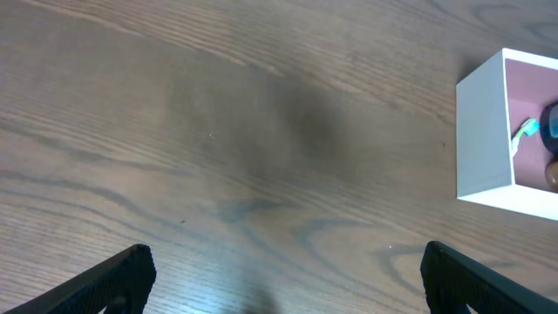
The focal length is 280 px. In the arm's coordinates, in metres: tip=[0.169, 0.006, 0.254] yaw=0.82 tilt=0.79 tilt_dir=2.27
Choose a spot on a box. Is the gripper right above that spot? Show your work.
Box: at (508, 183)
Where the gripper would land: (255, 253)
Offset right in the image ≈ 0.276 m
Offset up in the image ≈ 0.075 m
Image right, in the arm's axes = (cos(yaw), sin(yaw)) = (cos(0.82), sin(0.82)) = (0.682, 0.731)
Image up, in the arm's axes = (-sin(yaw), cos(yaw)) = (-0.731, 0.682)
Move = offset right × image right + offset up × image up = 0.276 × (0.682, 0.731) + 0.075 × (-0.731, 0.682) = (0.133, 0.253) m
Target = tip + move = (0.169, 0.006) + (0.133, 0.253) = (0.302, 0.259) m
Length of the move = √(0.133² + 0.253²) = 0.286 m
Lined up (within 0.02 m)? 0.286 ≥ 0.02, so no
